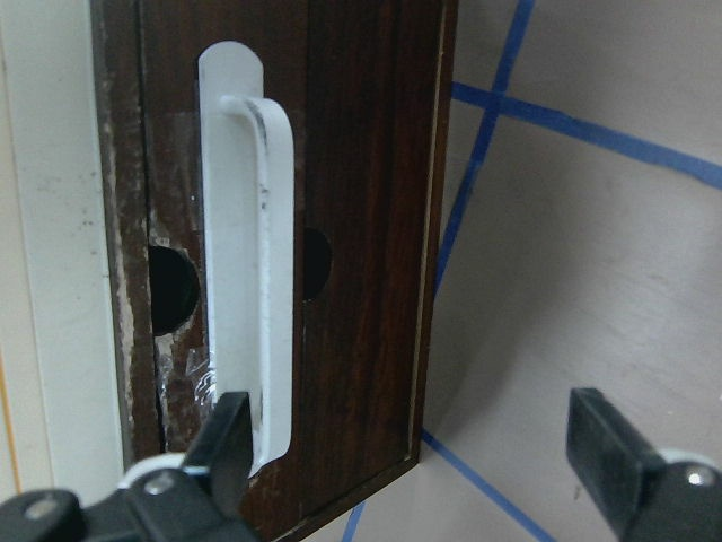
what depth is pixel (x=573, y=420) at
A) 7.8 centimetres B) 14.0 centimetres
B
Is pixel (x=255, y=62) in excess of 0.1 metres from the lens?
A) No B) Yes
B
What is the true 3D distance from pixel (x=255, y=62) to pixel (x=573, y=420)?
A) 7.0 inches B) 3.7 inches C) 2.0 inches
A
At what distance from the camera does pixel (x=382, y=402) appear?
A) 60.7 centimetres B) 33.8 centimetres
B
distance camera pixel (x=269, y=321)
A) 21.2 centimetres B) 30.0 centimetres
A
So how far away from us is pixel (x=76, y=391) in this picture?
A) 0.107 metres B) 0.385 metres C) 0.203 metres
C
